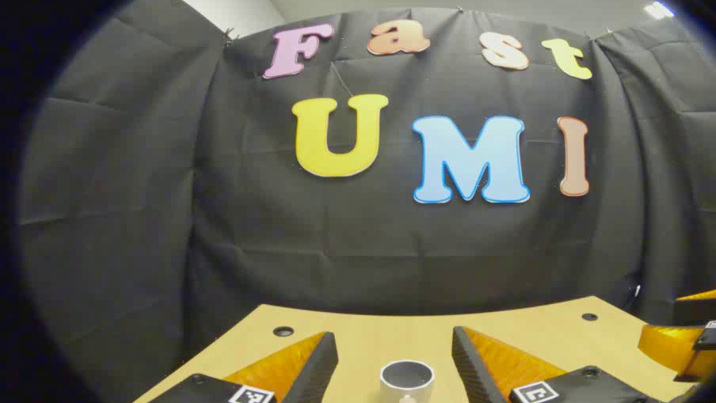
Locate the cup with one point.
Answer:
(406,385)

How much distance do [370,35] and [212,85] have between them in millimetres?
569

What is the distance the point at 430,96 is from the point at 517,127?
24.3 centimetres

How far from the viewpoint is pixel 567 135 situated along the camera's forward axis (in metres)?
0.496

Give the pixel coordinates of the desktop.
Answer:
[356, 330]

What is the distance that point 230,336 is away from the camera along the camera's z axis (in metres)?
0.369

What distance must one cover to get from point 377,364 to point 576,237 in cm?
62.5

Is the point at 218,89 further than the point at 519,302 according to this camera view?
Yes

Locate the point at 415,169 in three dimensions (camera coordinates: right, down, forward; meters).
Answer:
(0.135, -0.087, 0.586)

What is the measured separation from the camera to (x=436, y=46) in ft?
1.900

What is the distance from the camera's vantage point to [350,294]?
1.925ft

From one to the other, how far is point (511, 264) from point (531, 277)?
0.080 metres

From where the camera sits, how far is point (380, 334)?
0.398 meters

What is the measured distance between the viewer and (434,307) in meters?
0.549

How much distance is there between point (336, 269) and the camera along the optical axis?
23.41 inches

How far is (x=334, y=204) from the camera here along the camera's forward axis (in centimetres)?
60.9

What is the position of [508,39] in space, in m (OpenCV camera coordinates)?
(0.439, -0.594, 0.532)
